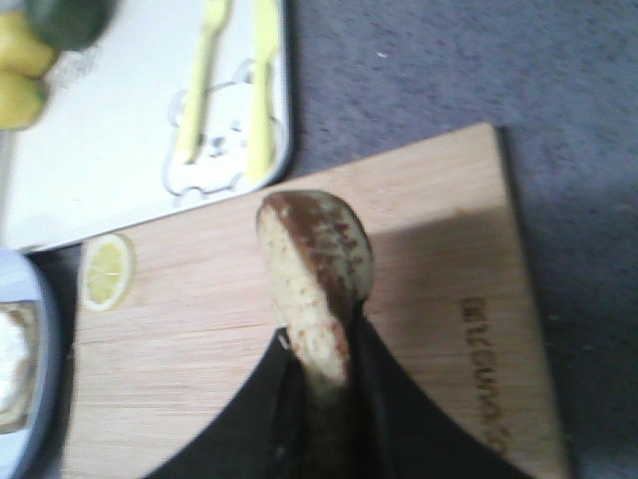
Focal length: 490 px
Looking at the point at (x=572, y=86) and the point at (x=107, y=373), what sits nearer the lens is the point at (x=572, y=86).
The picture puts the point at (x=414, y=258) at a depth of 245 millimetres.
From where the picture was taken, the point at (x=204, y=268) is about 322 millimetres away.
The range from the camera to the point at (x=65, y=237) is 444 millimetres.
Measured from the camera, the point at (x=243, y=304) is 296 millimetres away.
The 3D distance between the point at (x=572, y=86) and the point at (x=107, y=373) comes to 337 millimetres.
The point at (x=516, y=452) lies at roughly 201 millimetres from the camera.
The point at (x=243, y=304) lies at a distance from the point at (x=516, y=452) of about 163 millimetres.
